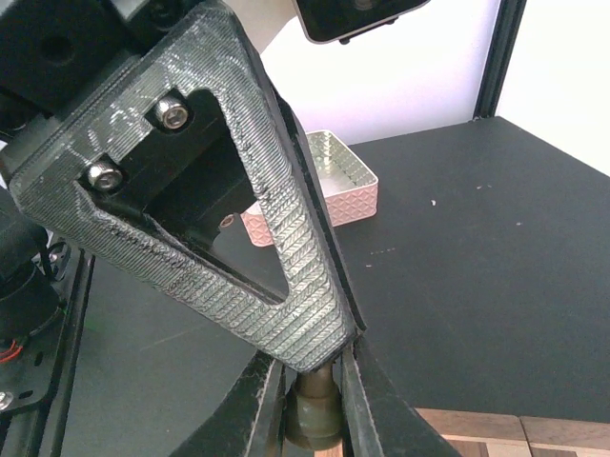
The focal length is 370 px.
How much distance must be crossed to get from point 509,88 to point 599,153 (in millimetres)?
217

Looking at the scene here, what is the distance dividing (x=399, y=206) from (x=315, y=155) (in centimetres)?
17.1

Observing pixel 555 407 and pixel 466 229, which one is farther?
pixel 466 229

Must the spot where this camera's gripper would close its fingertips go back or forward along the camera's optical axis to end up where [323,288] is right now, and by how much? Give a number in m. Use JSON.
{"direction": "back", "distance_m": 0.018}

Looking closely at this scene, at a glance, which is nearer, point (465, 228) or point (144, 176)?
point (144, 176)

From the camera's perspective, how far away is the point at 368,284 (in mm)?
403

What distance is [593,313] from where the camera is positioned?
0.35 metres

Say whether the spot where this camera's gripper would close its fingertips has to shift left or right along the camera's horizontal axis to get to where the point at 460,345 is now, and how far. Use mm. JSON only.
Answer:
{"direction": "right", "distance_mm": 143}

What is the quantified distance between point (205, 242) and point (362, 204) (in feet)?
1.21

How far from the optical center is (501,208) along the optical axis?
0.49 metres

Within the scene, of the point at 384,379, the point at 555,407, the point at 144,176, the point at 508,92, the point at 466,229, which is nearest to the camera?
the point at 384,379

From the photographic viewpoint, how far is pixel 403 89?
700 mm

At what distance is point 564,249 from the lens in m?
0.42

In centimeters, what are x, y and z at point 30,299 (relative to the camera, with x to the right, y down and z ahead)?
(-25.3, 6.5, 34.4)

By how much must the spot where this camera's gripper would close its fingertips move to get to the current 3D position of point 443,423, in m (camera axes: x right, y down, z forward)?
(0.099, 0.105, 0.167)

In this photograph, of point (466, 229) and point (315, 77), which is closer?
point (466, 229)

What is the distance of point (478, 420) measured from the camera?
26.3 cm

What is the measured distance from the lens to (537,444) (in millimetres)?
249

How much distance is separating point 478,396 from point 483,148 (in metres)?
0.45

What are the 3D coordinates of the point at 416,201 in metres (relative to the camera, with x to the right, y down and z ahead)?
(0.160, -0.039, 0.514)

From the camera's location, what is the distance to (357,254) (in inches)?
17.28

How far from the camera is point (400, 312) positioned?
1.216 ft

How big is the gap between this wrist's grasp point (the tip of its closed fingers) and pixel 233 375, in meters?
0.26

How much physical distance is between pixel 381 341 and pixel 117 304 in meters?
0.28

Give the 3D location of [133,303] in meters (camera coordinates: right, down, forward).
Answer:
(-0.181, 0.080, 0.401)

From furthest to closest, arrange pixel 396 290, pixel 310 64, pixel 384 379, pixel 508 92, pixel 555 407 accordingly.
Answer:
pixel 508 92, pixel 310 64, pixel 396 290, pixel 555 407, pixel 384 379

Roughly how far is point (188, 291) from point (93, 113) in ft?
0.14
